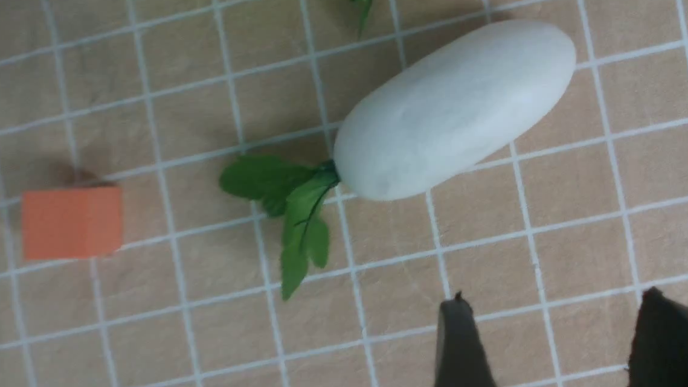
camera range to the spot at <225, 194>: 30.9 cm
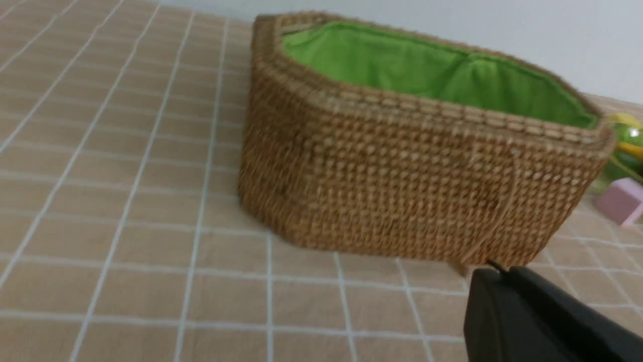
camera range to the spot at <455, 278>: 34.5 cm
